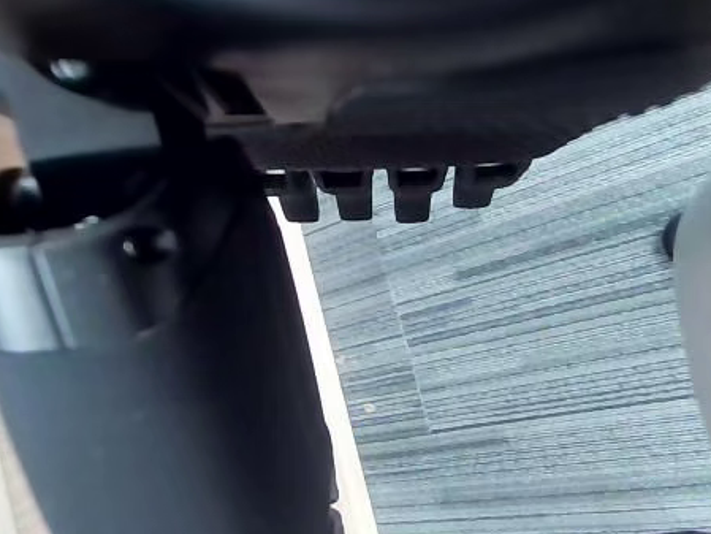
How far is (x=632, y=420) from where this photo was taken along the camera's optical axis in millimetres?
535

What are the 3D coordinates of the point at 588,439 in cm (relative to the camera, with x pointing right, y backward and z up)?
(27.3, -55.4, -20.3)

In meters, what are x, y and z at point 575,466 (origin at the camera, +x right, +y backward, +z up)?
(0.262, -0.561, -0.237)

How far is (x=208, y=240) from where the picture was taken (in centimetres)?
5.5

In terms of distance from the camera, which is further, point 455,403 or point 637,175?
point 455,403

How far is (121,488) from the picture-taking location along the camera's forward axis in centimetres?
5.7

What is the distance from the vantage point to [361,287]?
2.226ft

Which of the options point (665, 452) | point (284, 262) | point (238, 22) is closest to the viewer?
point (238, 22)

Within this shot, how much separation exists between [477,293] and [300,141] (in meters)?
0.566

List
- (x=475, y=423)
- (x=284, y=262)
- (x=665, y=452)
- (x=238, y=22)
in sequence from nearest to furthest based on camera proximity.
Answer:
(x=238, y=22) < (x=284, y=262) < (x=665, y=452) < (x=475, y=423)

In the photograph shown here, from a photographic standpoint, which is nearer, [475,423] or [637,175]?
[637,175]

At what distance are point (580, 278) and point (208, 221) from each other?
57.4 centimetres

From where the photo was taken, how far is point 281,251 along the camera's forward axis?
70 mm

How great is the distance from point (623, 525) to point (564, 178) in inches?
15.98

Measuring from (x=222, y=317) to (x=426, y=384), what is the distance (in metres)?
0.611

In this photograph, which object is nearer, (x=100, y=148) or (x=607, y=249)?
(x=100, y=148)

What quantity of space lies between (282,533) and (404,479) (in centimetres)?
64.5

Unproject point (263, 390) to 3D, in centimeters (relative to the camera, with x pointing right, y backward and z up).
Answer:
(-1.2, -6.3, -1.6)

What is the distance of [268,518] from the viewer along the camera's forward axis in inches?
2.55

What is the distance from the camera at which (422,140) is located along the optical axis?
6.8 cm

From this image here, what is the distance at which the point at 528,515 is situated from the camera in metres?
0.585

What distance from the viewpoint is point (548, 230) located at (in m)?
0.571

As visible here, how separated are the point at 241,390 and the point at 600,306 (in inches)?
22.47
